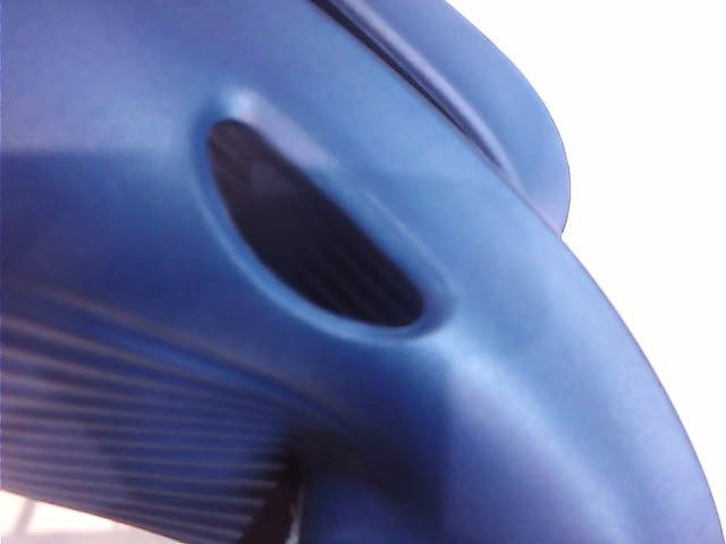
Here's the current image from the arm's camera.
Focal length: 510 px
pixel 705,149 z distance from camera = 21.7 cm
range to pixel 677,394 = 18.3 cm
measured distance pixel 572,226 to pixel 661,338 = 5.2 cm
range to pixel 572,226 = 19.9 cm
estimated 3D distance, pixel 563,126 to pixel 677,394 = 11.1 cm
depth reading for pixel 661,338 = 18.9 cm
depth of pixel 643,264 = 19.7 cm
